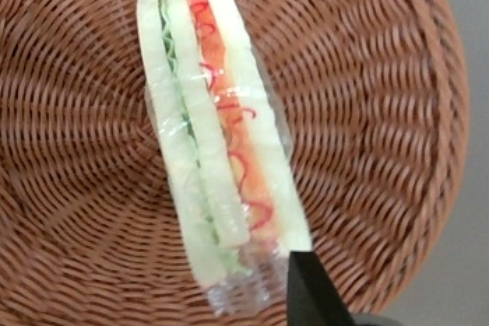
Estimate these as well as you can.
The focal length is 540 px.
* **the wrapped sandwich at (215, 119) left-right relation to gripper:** Right.
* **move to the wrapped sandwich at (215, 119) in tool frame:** Right by 3.1 cm, up by 2.7 cm and forward by 7.1 cm.
